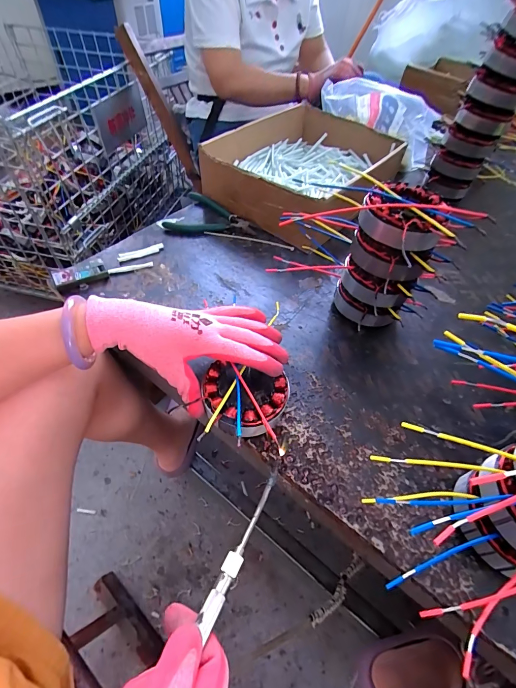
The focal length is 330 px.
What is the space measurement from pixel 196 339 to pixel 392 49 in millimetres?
1466

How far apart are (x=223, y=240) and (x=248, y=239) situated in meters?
0.040

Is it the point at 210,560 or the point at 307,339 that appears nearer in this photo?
the point at 307,339

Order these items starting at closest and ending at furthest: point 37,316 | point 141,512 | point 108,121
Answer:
1. point 37,316
2. point 141,512
3. point 108,121

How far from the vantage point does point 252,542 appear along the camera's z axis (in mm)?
738

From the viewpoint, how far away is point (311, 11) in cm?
87.7

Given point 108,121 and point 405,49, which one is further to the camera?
point 405,49

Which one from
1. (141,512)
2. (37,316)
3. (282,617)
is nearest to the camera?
(37,316)

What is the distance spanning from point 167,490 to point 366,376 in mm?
642

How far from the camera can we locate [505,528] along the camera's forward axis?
0.250m

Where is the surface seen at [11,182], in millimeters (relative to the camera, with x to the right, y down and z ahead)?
(-725, -476, 971)

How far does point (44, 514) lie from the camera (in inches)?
12.84

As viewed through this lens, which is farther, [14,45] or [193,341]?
[14,45]

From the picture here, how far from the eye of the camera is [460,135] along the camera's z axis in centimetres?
58.6

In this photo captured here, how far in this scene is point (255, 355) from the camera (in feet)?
1.040

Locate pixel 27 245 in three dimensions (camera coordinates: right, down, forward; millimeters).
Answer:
(-641, -275, 920)

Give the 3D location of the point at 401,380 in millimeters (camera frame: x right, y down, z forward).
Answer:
(169, 43, 388)

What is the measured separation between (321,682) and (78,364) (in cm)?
74.9

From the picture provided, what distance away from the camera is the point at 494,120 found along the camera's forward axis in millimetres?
553

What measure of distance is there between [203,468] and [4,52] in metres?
1.761

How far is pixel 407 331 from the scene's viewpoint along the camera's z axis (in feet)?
1.424

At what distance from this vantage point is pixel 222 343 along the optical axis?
0.311 metres

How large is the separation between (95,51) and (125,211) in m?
0.586
